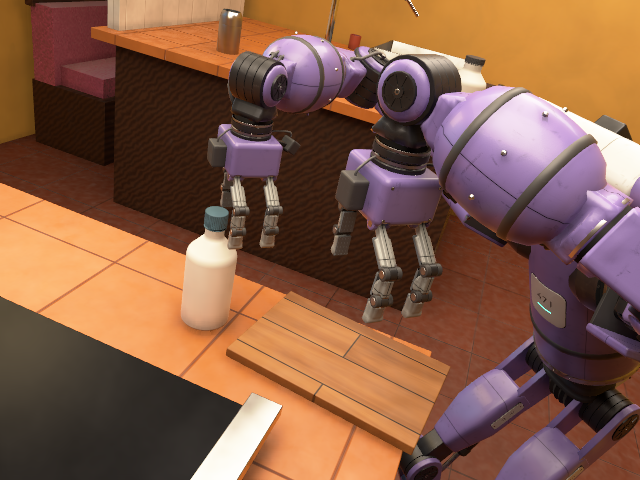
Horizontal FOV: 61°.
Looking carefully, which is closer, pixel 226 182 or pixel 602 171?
pixel 602 171

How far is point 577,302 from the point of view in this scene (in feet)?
3.10

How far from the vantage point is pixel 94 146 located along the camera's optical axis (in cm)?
344.0

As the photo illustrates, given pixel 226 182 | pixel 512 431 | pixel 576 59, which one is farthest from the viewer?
pixel 576 59

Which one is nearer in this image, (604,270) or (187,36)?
(604,270)

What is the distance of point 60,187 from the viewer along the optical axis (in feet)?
10.26

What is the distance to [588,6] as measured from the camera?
3131mm

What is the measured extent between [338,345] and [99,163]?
2986 millimetres

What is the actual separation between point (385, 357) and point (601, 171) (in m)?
0.58

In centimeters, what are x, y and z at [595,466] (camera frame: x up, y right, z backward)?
(-87.4, 106.4, -208.2)

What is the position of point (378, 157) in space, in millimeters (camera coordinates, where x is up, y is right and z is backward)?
(89, 63, -579)

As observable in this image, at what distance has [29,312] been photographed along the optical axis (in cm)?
83.7

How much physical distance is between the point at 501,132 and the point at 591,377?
2.685ft

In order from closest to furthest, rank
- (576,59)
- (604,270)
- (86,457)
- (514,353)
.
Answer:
(604,270) → (86,457) → (514,353) → (576,59)

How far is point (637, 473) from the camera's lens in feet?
6.87

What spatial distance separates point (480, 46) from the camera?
341.2 centimetres

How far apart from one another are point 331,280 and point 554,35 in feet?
6.65

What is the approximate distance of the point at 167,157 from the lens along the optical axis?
284.8 cm

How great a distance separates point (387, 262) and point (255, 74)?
356 millimetres

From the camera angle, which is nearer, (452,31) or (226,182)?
(226,182)

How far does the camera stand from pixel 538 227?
0.47 metres

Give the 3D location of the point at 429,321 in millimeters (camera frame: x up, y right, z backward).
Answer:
(-408, 549, -2701)

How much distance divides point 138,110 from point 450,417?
222.9 centimetres
